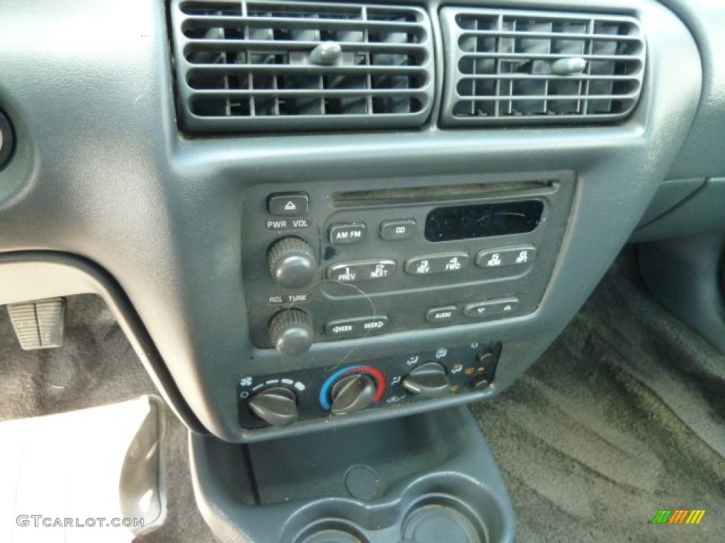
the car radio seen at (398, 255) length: 18.0 centimetres
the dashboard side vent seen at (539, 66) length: 10.5 centimetres
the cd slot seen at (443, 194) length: 12.5 centimetres
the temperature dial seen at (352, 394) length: 3.2 centimetres
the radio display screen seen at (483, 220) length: 6.7 centimetres
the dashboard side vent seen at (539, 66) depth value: 55.3 centimetres
